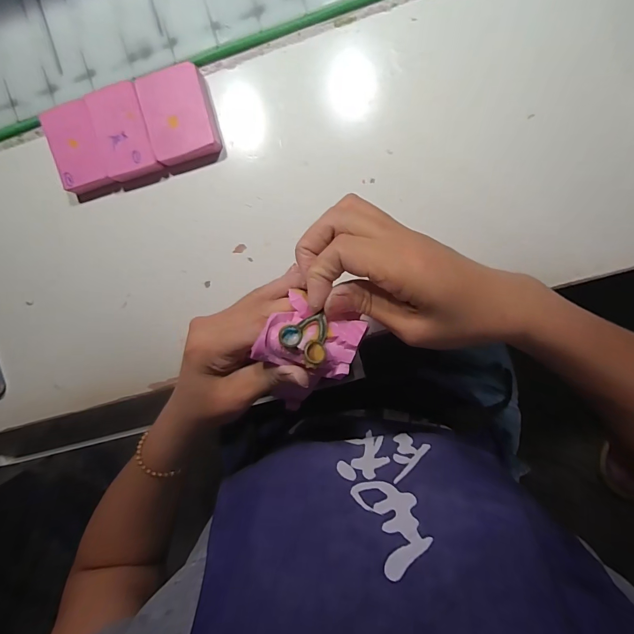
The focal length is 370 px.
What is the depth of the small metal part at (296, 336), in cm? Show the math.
Edges: (315, 314), (315, 366)
Physical size ~ 3.1 cm
Size in pixels = 366 - 314 = 52 px
Depth = focal length * physical size / size in pixels = 370 * 3.1 / 52 = 22.1 cm
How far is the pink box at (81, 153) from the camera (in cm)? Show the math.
Edges: (60, 105), (92, 191)
Physical size ~ 8.0 cm
Size in pixels = sqrt((92 - 60)**2 + (191 - 105)**2) = 92 px
Depth = focal length * physical size / size in pixels = 370 * 8.0 / 92 = 32.2 cm
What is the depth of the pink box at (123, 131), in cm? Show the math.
Edges: (105, 87), (138, 178)
Physical size ~ 8.2 cm
Size in pixels = sqrt((138 - 105)**2 + (178 - 87)**2) = 97 px
Depth = focal length * physical size / size in pixels = 370 * 8.2 / 97 = 31.3 cm
